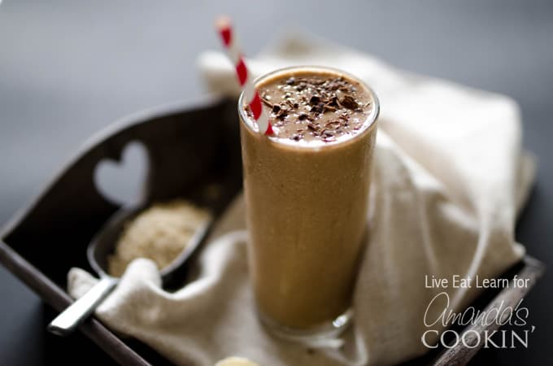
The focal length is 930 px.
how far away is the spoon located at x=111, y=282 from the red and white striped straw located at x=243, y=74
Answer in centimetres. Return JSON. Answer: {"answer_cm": 15.2}
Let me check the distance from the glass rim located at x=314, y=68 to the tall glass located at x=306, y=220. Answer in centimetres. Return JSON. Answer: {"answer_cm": 8.4}
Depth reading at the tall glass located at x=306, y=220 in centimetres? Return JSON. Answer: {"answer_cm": 48.9}
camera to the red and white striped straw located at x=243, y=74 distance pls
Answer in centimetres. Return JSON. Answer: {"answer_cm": 44.7}
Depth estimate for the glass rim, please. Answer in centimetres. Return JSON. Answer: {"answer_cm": 50.5}
